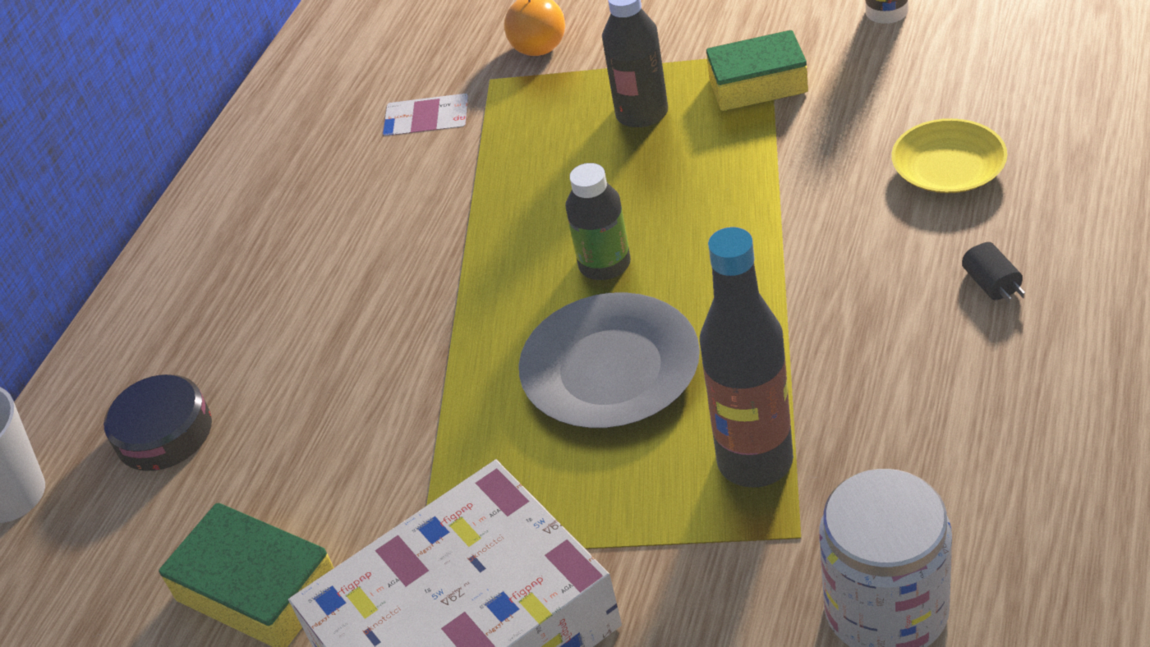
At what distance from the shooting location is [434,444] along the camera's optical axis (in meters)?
1.257

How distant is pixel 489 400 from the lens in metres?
1.280

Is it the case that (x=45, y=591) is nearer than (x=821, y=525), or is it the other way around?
(x=821, y=525)

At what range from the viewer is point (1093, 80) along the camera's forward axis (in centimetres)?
144.6

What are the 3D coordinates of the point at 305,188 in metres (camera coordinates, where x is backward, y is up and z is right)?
(-1.519, 0.135, -0.268)

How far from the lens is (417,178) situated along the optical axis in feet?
4.930

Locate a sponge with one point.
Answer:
(757,70)

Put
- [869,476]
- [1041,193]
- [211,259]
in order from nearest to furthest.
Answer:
[869,476]
[1041,193]
[211,259]

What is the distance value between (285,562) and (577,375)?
0.290 metres

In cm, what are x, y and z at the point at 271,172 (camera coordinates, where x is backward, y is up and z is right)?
(-154.7, 15.4, -30.8)

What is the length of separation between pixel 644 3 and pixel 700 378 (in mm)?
553

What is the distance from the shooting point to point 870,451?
1.183m

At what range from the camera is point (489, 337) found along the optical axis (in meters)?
1.331

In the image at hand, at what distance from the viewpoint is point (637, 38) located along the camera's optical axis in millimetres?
1432

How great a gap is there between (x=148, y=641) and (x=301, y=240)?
44.6 centimetres

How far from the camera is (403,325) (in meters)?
1.361

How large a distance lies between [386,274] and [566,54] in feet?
1.149

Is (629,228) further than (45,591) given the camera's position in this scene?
Yes
